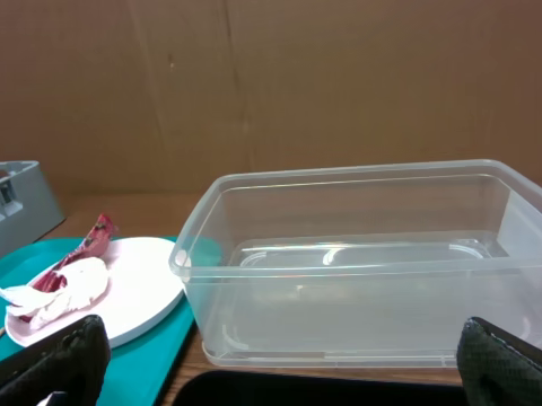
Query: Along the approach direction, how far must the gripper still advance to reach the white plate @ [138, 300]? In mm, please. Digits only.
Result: 244
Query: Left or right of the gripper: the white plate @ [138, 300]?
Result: left
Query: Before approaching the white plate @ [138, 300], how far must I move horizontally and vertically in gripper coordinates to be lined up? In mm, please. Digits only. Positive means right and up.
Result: -157, -192
